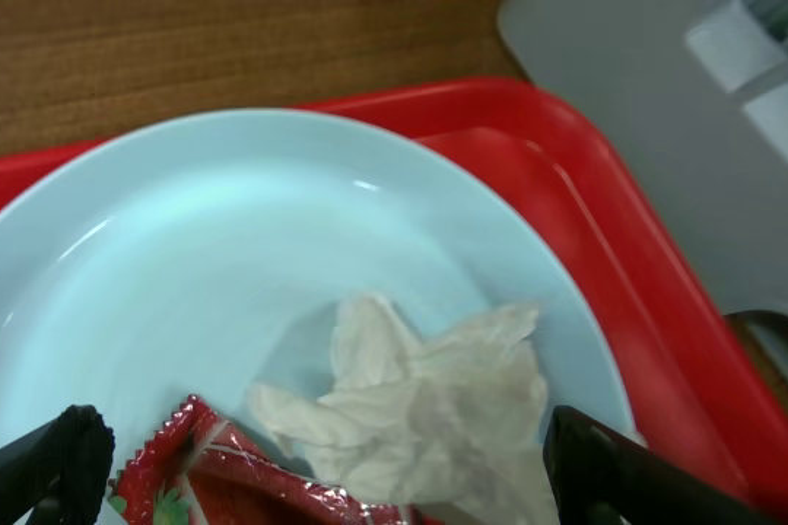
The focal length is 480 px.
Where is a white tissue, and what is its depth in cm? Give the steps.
Pixel: (418, 435)
Edge pixels: (250, 397), (540, 416)
Apparent size = √((540 - 250)² + (416 - 397)²) = 291 px
Physical size ≈ 7.4 cm
Depth = focal length × physical size / apparent size = 480 × 7.4 / 291 = 12.2 cm
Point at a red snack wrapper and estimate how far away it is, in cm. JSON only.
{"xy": [200, 479], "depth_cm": 10.9}
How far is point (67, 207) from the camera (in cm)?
12.7
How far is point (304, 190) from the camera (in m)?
0.156
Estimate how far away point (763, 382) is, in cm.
16.1
